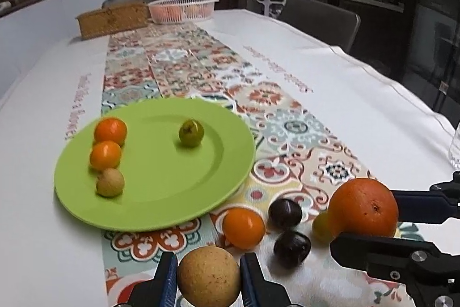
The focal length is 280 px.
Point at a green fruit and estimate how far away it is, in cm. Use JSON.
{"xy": [192, 129], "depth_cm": 29.5}
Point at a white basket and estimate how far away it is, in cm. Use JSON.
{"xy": [192, 8], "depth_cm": 82.1}
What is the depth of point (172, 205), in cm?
24.0
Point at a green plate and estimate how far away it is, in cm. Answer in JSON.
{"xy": [172, 184], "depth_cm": 27.1}
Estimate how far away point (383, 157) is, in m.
0.296
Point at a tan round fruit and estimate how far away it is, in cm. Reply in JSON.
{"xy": [207, 275], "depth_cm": 10.9}
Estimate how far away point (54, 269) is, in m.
0.211
